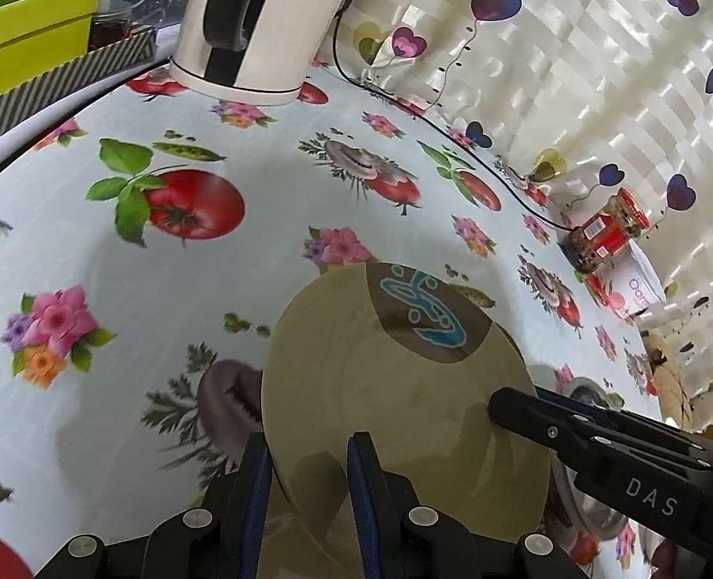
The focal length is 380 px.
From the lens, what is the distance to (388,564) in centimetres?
6.1

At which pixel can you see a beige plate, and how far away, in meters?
(392, 391), 0.151 meters

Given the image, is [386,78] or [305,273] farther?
[386,78]

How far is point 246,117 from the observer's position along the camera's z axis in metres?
0.31

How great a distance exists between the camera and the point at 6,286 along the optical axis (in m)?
0.14

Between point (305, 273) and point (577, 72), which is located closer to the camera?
point (305, 273)

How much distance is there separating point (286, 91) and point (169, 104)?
116 mm

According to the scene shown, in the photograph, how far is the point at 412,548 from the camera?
0.07 meters

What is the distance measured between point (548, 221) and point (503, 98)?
0.604ft

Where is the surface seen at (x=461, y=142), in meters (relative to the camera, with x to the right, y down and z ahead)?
(0.159, -0.222, 0.530)

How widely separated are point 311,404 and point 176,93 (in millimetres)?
316

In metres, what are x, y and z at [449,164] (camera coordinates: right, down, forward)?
(0.117, -0.157, 0.451)

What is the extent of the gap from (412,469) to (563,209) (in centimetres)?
60.3

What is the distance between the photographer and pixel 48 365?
5.15 inches

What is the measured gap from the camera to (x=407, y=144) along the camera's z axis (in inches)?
16.85

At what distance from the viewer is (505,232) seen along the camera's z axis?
416 mm

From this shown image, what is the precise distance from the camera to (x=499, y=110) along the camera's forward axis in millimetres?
488

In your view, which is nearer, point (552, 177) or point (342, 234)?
point (342, 234)
